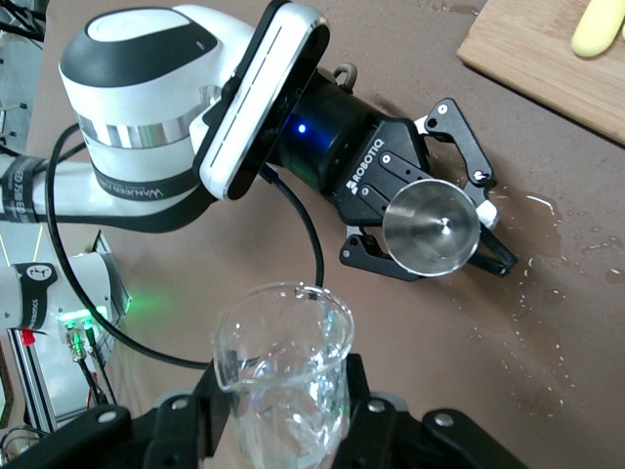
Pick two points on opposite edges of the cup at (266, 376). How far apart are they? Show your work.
True size ~ 4.8 cm
Edges: (217, 376), (346, 376)
Size in pixels = 346 - 217 = 129 px
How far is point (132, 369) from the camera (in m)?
0.71
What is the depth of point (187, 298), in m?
0.59
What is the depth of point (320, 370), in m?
0.14
